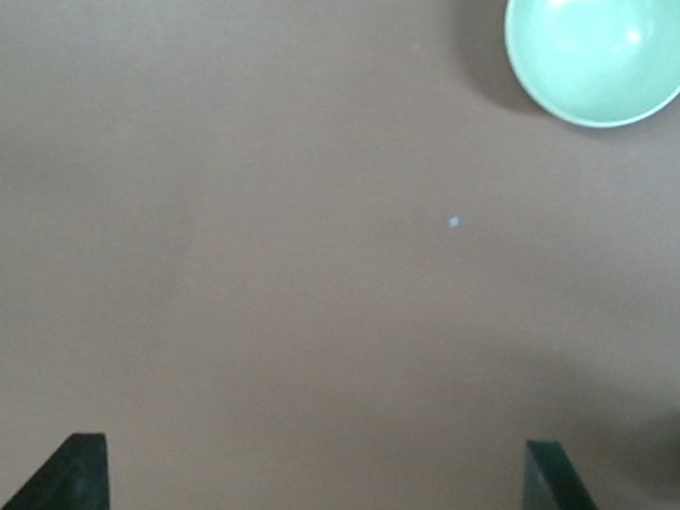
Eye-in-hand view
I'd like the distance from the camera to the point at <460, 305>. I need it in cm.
54.9 cm.
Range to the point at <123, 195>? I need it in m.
Maybe 0.536 m.
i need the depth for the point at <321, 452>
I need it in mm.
Somewhere near 576 mm.
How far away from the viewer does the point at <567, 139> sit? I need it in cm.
52.1 cm.
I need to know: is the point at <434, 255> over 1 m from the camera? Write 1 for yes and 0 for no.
0
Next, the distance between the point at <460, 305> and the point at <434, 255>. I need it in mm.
My estimate is 44 mm.
